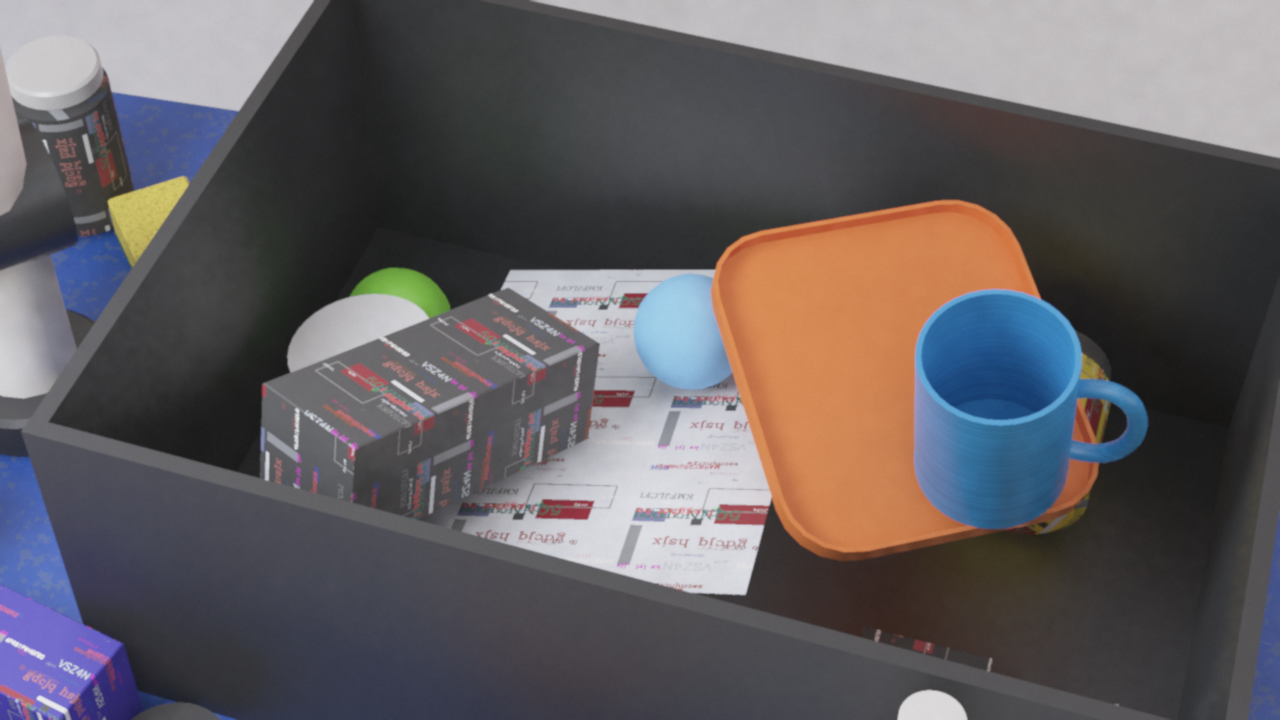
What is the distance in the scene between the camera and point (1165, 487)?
131.4 cm

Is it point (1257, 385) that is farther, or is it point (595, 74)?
point (595, 74)

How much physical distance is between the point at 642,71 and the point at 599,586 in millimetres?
405

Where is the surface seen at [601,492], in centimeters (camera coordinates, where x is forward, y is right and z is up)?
(117.1, -2.1, -7.3)

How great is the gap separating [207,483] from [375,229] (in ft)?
1.48

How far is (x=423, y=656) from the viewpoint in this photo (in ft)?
3.57

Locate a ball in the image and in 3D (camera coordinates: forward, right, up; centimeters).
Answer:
[681, 334], at (119.3, 2.3, 1.4)

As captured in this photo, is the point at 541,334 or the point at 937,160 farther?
the point at 937,160

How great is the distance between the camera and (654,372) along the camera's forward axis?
1216mm

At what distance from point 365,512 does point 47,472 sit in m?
0.18

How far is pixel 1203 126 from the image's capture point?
8.591 feet

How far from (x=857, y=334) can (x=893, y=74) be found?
1.54 metres

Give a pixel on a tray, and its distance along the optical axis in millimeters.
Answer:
[852, 365], 1187 millimeters

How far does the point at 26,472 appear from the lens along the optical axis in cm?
131.9

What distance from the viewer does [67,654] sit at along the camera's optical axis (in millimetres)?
1144

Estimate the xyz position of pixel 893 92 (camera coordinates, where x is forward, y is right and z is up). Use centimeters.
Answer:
(123.6, 14.7, 15.6)

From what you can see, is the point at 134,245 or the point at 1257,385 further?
the point at 134,245

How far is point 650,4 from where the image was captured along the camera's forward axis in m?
2.77

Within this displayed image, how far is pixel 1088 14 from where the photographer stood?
276.4 cm
